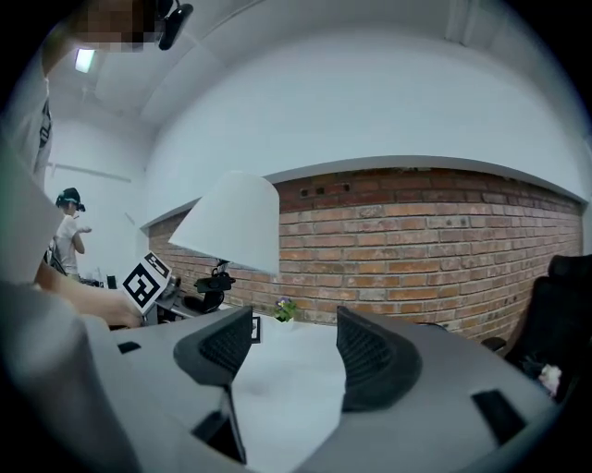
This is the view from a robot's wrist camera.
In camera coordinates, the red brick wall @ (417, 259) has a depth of 0.453 metres.
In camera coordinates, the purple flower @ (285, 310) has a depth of 0.523 metres.
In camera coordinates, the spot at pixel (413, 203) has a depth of 0.464 metres.
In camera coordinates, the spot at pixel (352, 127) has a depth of 0.420 metres.
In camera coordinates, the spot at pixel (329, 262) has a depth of 0.585 metres.
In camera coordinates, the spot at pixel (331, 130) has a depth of 0.447 metres.
